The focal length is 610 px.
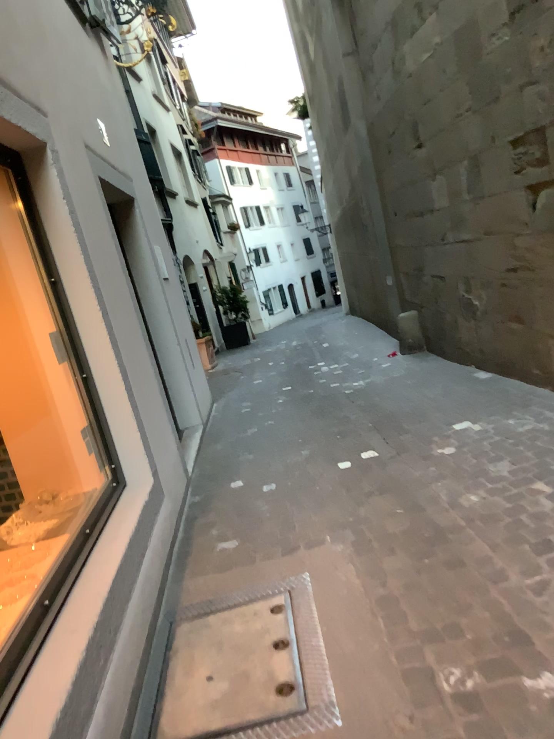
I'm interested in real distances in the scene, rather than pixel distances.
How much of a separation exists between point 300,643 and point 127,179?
3800 millimetres

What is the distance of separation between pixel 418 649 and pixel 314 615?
44 centimetres

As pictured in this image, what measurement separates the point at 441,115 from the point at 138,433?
136 inches

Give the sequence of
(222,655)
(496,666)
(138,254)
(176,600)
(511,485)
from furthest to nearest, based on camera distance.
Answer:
(138,254) → (511,485) → (176,600) → (222,655) → (496,666)

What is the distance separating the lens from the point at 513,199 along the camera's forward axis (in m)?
4.00

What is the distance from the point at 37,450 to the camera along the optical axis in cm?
304

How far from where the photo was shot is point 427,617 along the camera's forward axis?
6.91ft

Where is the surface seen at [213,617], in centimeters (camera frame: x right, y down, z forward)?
(-24, 101, 240)

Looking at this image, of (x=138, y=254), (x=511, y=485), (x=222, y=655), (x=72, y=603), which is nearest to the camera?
(x=72, y=603)

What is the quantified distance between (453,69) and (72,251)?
3.16 meters

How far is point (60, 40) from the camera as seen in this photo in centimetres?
361

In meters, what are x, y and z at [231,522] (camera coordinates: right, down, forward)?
(-0.24, 0.86, 3.28)

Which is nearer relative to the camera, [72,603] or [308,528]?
[72,603]

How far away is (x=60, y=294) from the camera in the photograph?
296cm

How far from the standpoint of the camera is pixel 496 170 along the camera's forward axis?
4105 millimetres

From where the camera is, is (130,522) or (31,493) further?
(31,493)

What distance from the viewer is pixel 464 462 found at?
336 cm

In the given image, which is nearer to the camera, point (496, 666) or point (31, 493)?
point (496, 666)

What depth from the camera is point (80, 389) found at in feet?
9.84

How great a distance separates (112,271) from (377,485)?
6.20 feet

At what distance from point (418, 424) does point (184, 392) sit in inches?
74.4

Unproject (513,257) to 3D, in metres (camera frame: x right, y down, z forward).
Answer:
(1.63, -0.72, 4.19)

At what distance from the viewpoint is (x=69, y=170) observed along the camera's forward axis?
3.04 m
